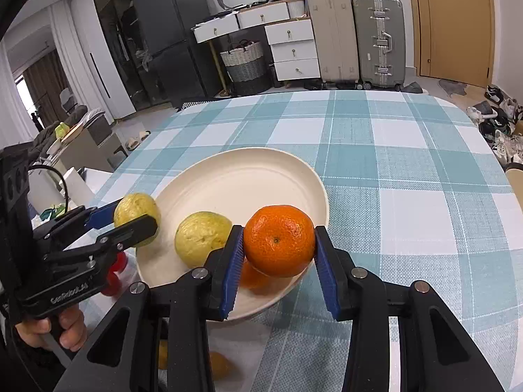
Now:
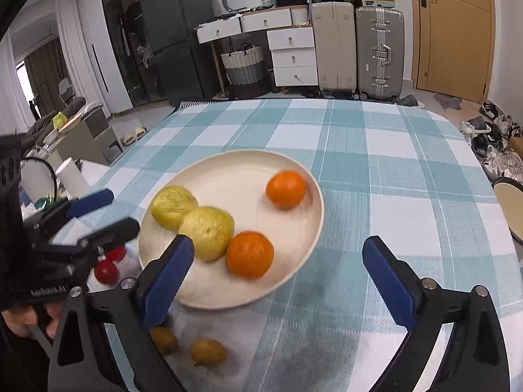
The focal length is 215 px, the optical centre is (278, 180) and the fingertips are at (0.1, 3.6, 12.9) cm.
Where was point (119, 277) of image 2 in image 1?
[121, 288]
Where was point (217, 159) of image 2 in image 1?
[215, 159]
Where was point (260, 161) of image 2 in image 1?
[260, 159]
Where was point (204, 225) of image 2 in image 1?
[199, 232]
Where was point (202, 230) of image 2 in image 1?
[197, 238]
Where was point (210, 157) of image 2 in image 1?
[210, 157]
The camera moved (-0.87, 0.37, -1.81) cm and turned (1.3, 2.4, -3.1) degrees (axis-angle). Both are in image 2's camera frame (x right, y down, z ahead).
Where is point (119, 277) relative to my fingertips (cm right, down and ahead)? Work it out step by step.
Match in image 1: (121, 288)
Lens distortion: too large to triangulate
Depth ≈ 19.1 cm
Right of the camera ≈ -19.7 cm
Down from the camera ≈ 12.1 cm
Offset = (right, down, depth) − fingertips = (-19.7, 12.1, 19.1) − (0.1, 3.6, 12.9) = (-19.8, 8.5, 6.2) cm
Would the fingertips close on that exact spot? no
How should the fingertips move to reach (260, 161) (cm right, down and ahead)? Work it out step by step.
Match in image 1: (260, 159)
Lens distortion: small
With the camera's turn undone = (260, 159) rotated by (-1.3, -2.4, 3.1) degrees = (252, 163)
Shift in x = 252 − 260 = -8 px, too small to triangulate
Depth ≈ 30.0 cm
Right of the camera = (x − centre x) × depth ÷ focal length = (260 − 278) × 30.0 ÷ 215 = -2.5 cm
Down from the camera = (y − centre y) × depth ÷ focal length = (161 − 180) × 30.0 ÷ 215 = -2.7 cm
Offset = (right, down, depth) − fingertips = (-2.5, -2.7, 30.0) − (0.1, 3.6, 12.9) = (-2.6, -6.3, 17.1) cm
Would the fingertips close on that exact spot? no
